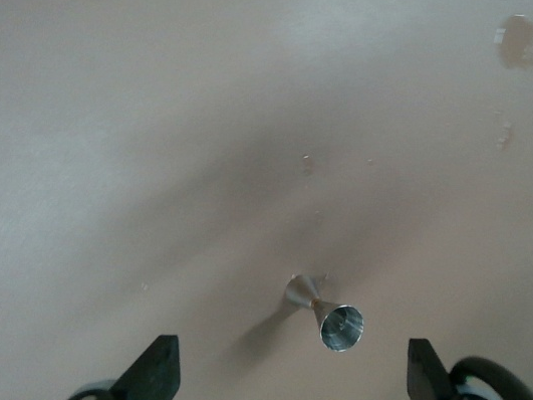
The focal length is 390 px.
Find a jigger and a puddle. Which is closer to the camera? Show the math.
Jigger: at (327, 315), depth ~ 37.6 cm
Puddle: at (517, 42), depth ~ 58.3 cm
Comparison: 37.6 < 58.3
Closer to the camera: jigger
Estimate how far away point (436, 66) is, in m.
0.529
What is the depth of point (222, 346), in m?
0.457
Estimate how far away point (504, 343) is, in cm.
65.4
